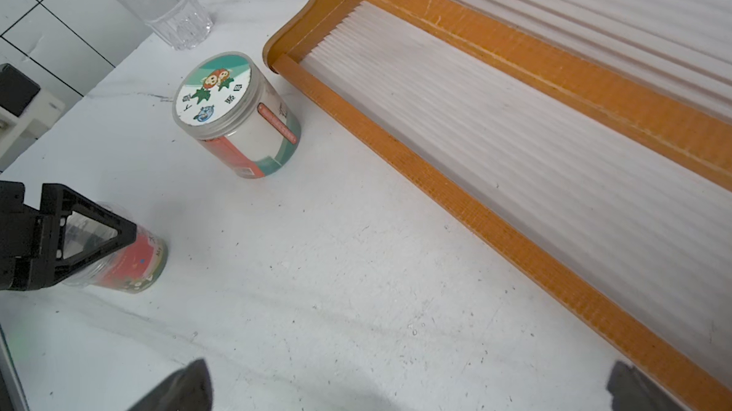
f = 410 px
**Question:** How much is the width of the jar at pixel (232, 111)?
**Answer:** 7.8 centimetres

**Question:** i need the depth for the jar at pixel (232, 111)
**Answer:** 35.4 centimetres

